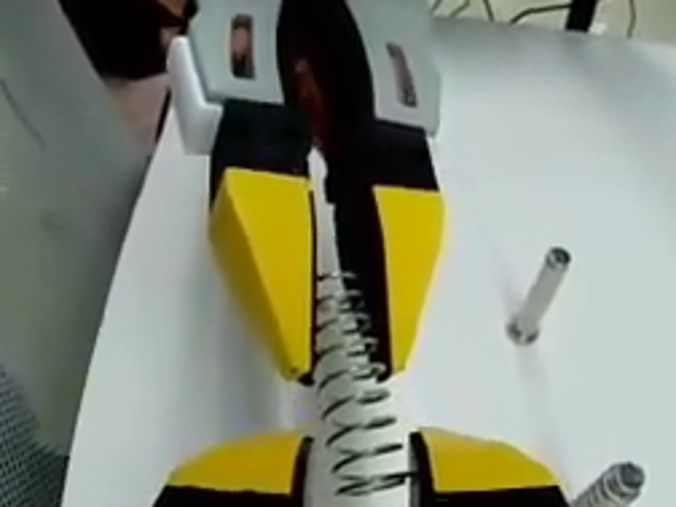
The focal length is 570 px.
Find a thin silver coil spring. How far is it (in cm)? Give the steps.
Position in the image: (352, 392)
Edge pixels: (317, 392), (387, 373)
Apparent size = √((387 − 317)² + (392 − 373)²) = 73 px
Real size ≈ 1.7 cm
Depth = focal length × real size ÷ apparent size = 570 × 1.7 ÷ 73 = 13.3 cm
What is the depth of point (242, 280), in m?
0.13
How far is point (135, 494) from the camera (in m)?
0.20
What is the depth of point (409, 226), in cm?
15.0
